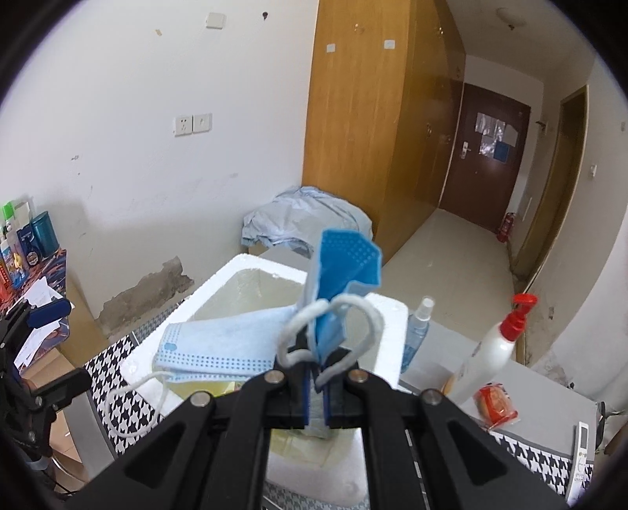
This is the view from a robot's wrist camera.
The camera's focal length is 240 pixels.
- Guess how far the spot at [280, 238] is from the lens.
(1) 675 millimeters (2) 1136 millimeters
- (2) 1136 millimeters
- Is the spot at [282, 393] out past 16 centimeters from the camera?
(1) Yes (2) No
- (2) No
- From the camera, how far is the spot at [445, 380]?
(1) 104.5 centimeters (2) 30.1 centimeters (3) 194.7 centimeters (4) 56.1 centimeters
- (2) 30.1 centimeters
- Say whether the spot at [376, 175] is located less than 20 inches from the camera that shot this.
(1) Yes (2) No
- (2) No
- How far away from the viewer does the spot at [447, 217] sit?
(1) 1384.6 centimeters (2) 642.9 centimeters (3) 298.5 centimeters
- (3) 298.5 centimeters
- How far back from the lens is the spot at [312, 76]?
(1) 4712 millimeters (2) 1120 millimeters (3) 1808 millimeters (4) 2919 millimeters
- (2) 1120 millimeters
